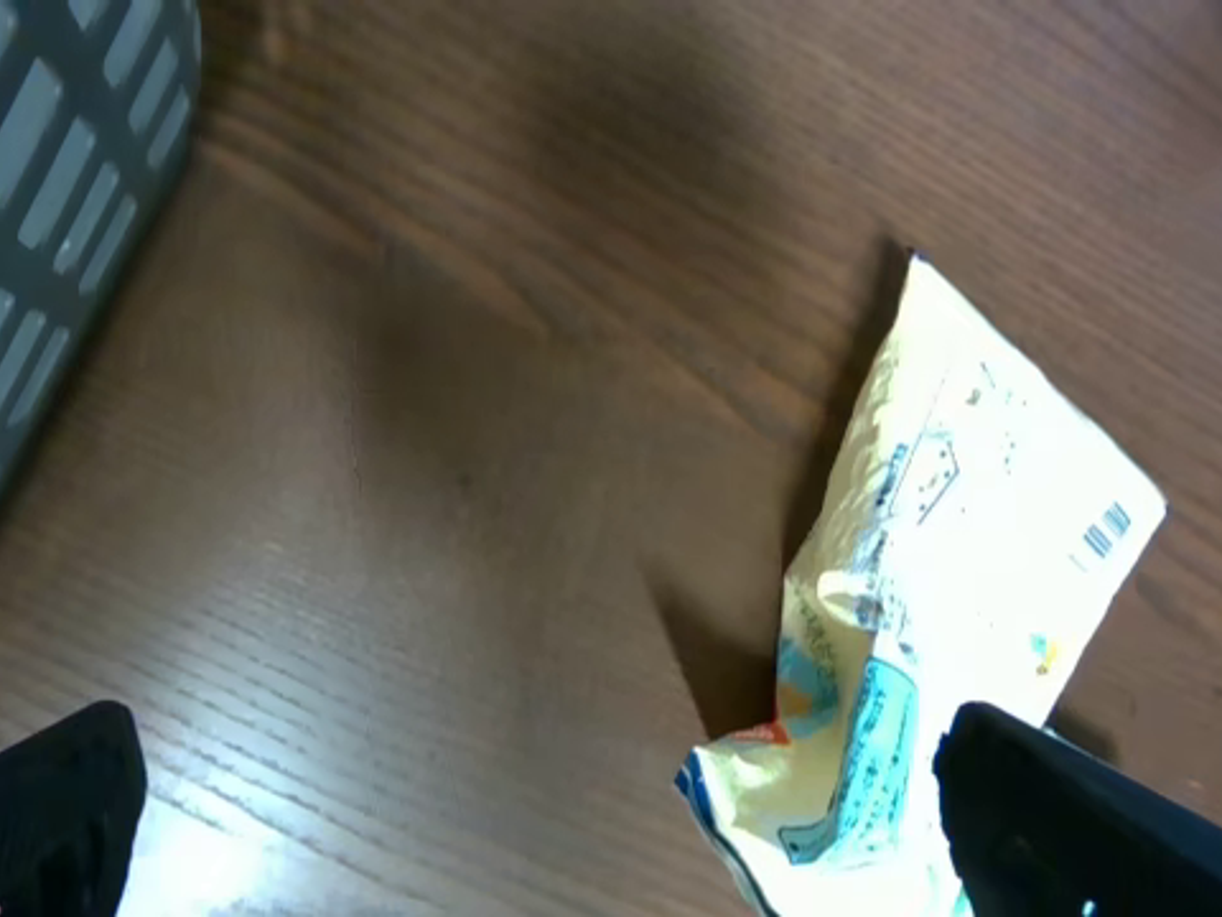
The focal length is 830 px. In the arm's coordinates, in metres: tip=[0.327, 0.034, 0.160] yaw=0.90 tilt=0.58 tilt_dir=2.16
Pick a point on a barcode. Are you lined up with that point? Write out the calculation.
Barcode: at (1106, 531)
Spot straight below the gripper: (423, 613)
Gap right in the image ≈ 0.215 m
Gap up in the image ≈ 0.027 m
Image right, in the arm's axes = (cos(yaw), sin(yaw)) = (cos(0.90), sin(0.90)) = (0.622, 0.783)
Image up, in the arm's axes = (-sin(yaw), cos(yaw)) = (-0.783, 0.622)
Move = gap right · image right + gap up · image up = 0.215 · (0.622, 0.783) + 0.027 · (-0.783, 0.622) = (0.113, 0.185) m
Target = tip + move = (0.327, 0.034) + (0.113, 0.185) = (0.440, 0.219) m
Distance to move = √(0.113² + 0.185²) = 0.217 m
Lined up (within 0.02 m)? 0.217 ≥ 0.02, so no
